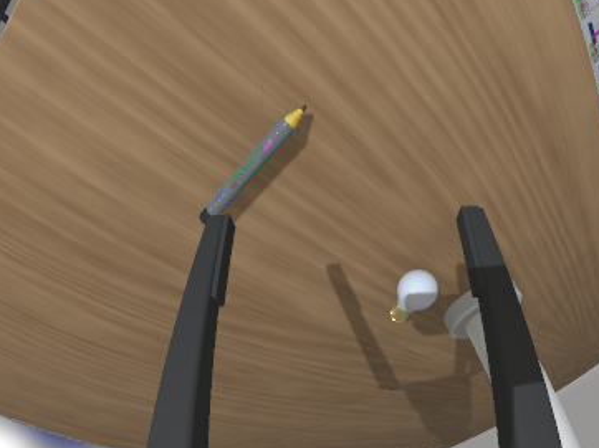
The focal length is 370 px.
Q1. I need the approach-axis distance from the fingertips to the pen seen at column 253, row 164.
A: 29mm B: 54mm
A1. B: 54mm

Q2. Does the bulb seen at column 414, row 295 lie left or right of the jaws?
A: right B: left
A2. A: right

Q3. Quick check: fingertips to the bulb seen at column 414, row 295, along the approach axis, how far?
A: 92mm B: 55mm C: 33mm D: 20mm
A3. C: 33mm

